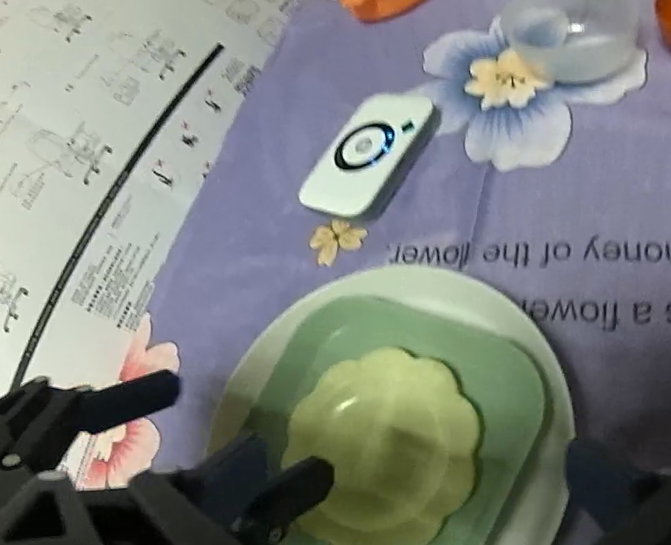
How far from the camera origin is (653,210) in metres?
0.223

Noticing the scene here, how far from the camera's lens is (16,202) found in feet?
1.361

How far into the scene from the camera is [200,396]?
32.2 centimetres

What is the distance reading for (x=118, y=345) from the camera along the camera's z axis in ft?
1.390

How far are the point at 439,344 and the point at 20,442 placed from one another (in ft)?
0.628

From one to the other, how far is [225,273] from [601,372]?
260 millimetres

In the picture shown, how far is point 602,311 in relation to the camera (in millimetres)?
214

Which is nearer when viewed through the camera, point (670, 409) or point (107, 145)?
point (670, 409)

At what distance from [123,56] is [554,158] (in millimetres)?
439

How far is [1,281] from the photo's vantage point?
397 mm

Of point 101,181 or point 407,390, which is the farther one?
point 101,181

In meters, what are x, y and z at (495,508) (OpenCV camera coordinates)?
(0.062, 0.094, 0.183)

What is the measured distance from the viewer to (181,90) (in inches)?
19.60

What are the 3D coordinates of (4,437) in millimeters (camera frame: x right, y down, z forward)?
(-135, 61, 168)

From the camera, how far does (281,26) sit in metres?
0.579

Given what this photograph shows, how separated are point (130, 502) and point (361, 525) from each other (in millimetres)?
155

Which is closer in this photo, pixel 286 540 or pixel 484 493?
pixel 484 493
